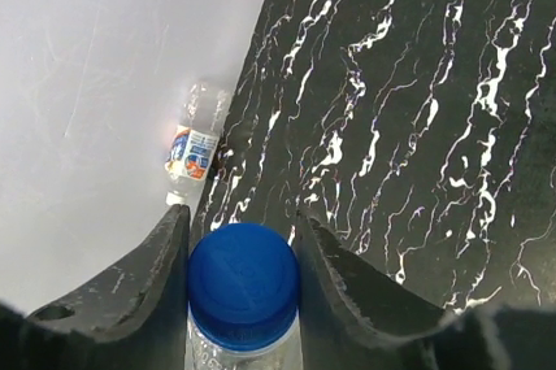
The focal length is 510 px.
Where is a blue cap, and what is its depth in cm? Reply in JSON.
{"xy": [243, 274], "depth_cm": 12.9}
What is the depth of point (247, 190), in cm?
71.2
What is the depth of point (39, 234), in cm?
72.6
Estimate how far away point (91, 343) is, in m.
0.054
